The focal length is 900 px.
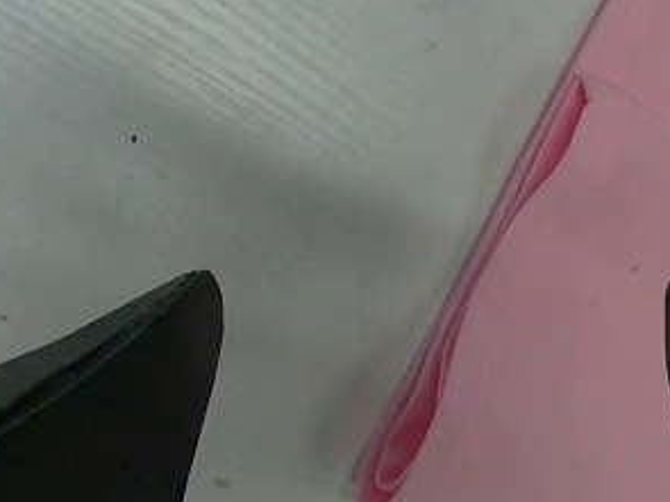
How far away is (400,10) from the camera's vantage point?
22.6cm

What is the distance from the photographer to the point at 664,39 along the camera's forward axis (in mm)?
246

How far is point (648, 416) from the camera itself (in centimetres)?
26.7

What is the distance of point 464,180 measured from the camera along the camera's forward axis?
23.9cm

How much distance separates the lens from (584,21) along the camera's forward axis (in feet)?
0.786

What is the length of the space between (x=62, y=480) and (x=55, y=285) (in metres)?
0.124

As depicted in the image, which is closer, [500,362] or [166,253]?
[166,253]

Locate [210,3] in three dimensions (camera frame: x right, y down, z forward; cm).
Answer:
(-2.9, -5.9, 21.5)

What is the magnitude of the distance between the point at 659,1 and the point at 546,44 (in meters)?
0.039

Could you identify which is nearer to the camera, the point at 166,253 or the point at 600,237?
the point at 166,253

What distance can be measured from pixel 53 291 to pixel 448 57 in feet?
0.367

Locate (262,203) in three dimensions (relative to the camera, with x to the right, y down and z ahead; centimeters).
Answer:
(-1.7, -1.2, 22.6)

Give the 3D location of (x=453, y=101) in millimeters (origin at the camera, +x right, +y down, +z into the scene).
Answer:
(31, -40, 234)

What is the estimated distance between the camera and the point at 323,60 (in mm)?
224

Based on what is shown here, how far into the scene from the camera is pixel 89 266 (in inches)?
8.63

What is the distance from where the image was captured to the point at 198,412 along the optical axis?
143 millimetres

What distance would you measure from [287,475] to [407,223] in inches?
2.85

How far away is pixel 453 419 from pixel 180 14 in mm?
128

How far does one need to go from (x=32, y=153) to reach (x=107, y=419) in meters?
0.116

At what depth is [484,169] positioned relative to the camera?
239mm

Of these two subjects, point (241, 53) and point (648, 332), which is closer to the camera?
point (241, 53)
